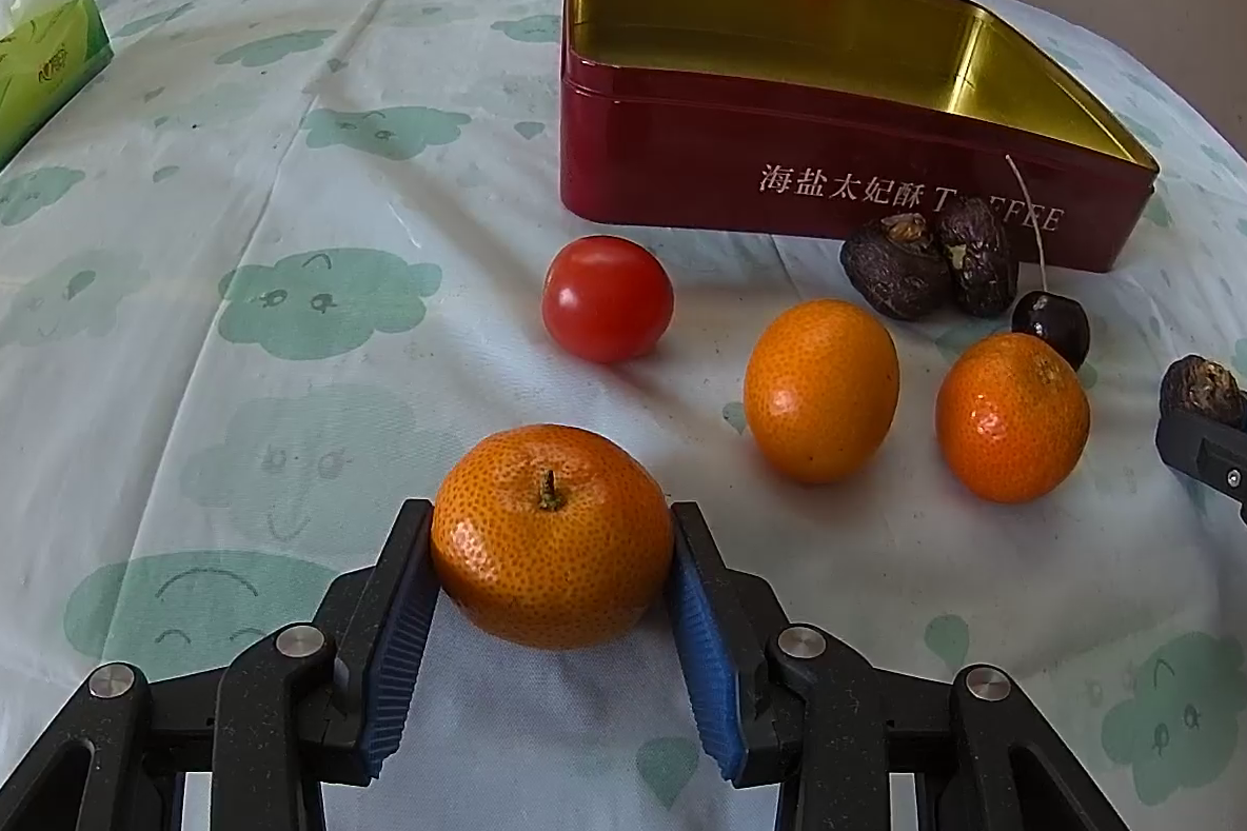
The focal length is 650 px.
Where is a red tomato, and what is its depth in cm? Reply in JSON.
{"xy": [606, 298], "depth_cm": 14.4}
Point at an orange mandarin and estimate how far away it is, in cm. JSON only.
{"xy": [551, 535], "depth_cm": 9.6}
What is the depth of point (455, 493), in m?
0.10
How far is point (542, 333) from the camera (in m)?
0.17
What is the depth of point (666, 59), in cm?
28.3
